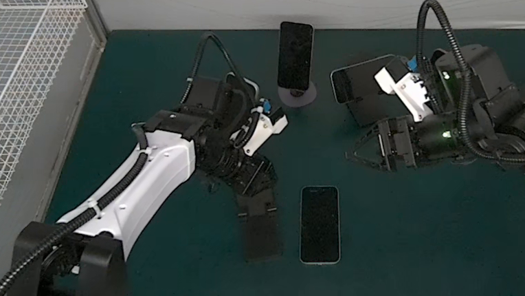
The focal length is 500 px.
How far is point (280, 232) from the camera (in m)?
0.922
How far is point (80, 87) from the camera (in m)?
1.189
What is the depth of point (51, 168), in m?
1.050
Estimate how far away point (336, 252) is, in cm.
88.4
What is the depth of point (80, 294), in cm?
46.5
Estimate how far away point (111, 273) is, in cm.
43.1
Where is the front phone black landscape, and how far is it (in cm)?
(321, 208), 93.7 cm
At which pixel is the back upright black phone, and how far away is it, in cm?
(294, 67), 106.7 cm
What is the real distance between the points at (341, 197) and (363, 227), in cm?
6.8
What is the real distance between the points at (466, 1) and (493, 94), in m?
0.703
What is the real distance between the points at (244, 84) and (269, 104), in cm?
12.8
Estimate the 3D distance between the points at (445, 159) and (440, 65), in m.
0.123
